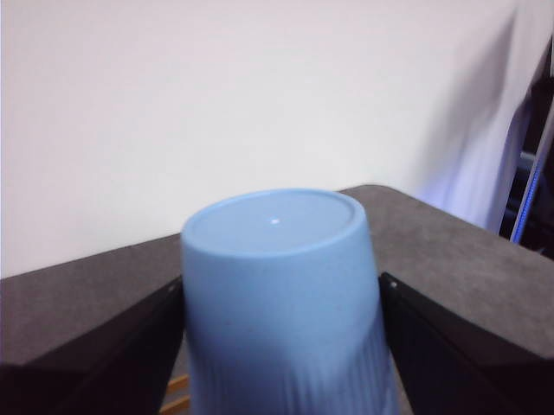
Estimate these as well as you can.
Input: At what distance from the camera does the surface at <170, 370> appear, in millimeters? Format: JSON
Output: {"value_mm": 117}
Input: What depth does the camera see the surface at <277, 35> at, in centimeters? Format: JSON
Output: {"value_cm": 64.1}
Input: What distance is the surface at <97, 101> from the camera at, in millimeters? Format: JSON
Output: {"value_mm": 539}
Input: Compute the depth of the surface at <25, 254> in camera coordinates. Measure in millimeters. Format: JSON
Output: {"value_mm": 567}
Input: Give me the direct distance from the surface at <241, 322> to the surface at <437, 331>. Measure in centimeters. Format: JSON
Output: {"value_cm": 4.7}
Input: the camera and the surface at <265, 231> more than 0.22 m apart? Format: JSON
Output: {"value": false}
